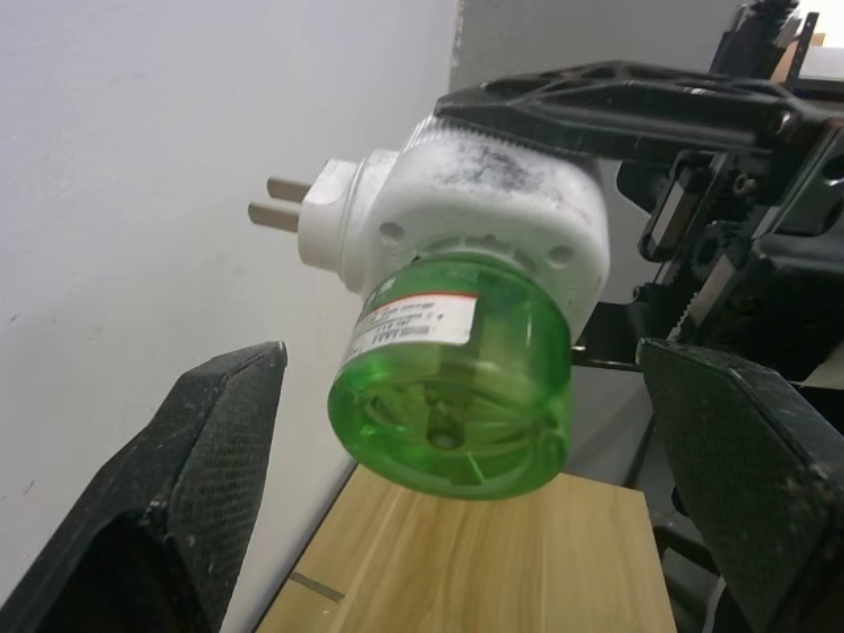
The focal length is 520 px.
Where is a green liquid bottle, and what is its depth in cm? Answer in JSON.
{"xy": [450, 396], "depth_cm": 8.2}
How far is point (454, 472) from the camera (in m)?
0.096
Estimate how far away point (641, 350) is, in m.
0.099
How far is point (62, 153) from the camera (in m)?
0.187
